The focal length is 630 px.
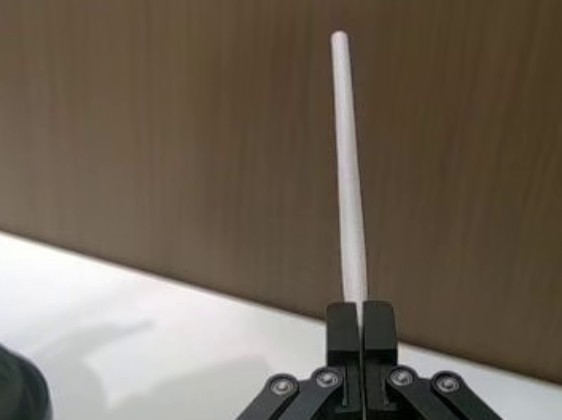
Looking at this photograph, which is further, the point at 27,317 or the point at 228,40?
the point at 27,317

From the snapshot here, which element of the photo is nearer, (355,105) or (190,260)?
(355,105)

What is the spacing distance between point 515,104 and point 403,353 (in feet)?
0.622

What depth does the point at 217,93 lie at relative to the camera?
1.428 ft

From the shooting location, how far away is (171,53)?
438 mm

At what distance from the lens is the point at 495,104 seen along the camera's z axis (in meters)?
0.359

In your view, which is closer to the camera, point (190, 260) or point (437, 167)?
point (437, 167)

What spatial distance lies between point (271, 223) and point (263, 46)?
0.127m

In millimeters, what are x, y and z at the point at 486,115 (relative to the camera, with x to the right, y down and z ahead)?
(123, -57, 364)

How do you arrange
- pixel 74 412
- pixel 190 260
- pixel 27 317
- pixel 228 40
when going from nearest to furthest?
pixel 74 412 → pixel 228 40 → pixel 27 317 → pixel 190 260

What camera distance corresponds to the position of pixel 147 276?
0.517 metres

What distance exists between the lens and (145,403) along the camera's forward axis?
1.269 feet

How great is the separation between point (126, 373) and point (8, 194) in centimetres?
23.3

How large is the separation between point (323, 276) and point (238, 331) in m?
0.073

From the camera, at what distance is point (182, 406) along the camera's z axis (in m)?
0.385

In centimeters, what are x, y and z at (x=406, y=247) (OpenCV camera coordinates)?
(8.5, 2.5, 41.9)

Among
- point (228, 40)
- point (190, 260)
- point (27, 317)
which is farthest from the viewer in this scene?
point (190, 260)

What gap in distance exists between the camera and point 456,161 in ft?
1.255

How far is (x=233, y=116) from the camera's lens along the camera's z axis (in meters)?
0.437

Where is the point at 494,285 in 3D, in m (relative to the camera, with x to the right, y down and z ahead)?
(0.139, 0.049, 0.403)

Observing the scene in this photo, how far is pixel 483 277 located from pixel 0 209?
41.6 cm

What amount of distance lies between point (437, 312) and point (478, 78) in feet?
0.537

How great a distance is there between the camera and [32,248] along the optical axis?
21.71 inches
